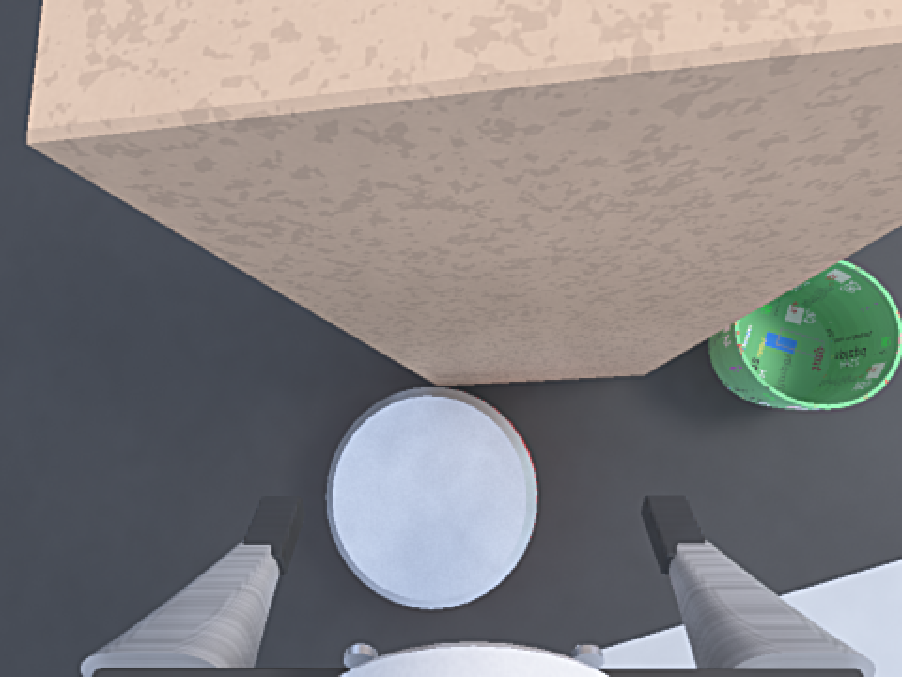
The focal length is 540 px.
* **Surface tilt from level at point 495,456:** 0 degrees
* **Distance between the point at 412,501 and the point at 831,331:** 19.0 centimetres
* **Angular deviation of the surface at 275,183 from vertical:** 0 degrees
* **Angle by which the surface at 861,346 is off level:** 85 degrees
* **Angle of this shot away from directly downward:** 13 degrees
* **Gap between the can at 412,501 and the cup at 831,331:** 8.6 centimetres
